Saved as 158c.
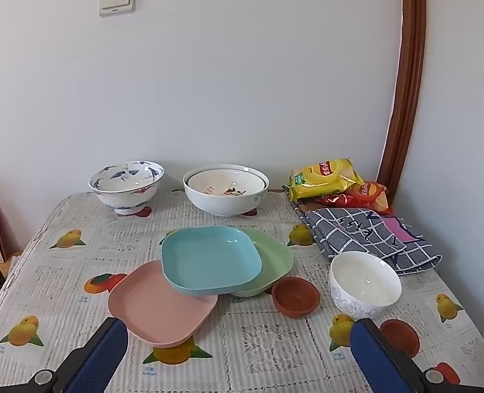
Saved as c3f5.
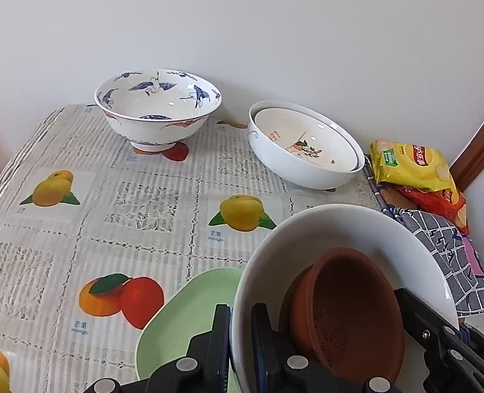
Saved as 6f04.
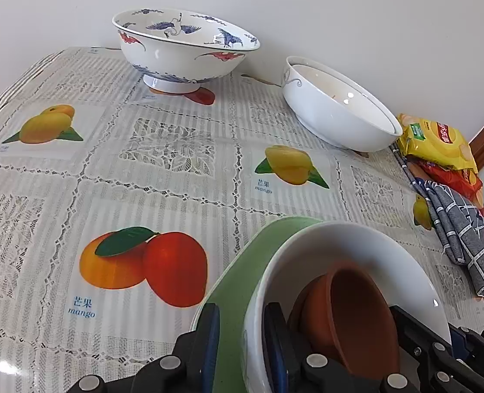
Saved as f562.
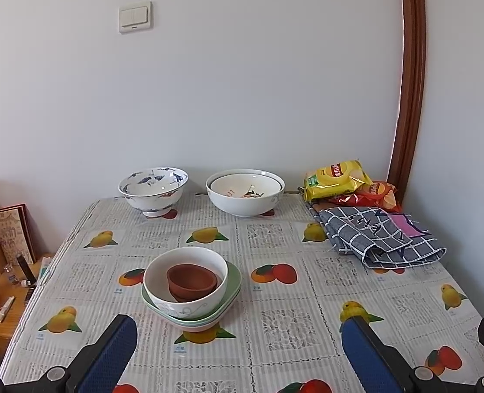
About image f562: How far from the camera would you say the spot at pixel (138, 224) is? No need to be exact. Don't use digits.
sixty-one centimetres
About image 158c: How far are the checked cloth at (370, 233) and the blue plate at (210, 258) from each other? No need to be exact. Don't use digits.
thirty-four centimetres
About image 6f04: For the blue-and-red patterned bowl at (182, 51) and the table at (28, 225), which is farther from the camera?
the blue-and-red patterned bowl
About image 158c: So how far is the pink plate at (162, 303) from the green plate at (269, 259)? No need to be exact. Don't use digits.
twenty centimetres
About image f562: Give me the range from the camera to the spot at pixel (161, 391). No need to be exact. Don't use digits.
twenty-five centimetres
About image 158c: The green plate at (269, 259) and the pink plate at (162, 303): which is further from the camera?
the green plate
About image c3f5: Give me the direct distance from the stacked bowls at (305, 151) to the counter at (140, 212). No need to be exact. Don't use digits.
thirty centimetres
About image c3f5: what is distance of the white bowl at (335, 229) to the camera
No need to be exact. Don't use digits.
thirteen centimetres
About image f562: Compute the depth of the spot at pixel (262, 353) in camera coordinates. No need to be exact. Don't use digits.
thirty-one centimetres
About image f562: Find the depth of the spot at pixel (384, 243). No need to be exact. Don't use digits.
fifty-one centimetres
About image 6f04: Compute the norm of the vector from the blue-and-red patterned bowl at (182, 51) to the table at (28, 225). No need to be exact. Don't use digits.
twenty centimetres
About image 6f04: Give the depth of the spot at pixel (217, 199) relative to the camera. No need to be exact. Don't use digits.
twenty-one centimetres
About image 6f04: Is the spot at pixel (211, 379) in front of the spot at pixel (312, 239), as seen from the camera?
yep
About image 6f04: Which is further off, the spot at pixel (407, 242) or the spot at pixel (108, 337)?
the spot at pixel (407, 242)
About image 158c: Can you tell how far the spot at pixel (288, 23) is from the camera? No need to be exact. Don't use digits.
fifty-seven centimetres
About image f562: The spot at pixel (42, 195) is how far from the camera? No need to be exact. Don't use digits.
seventy centimetres
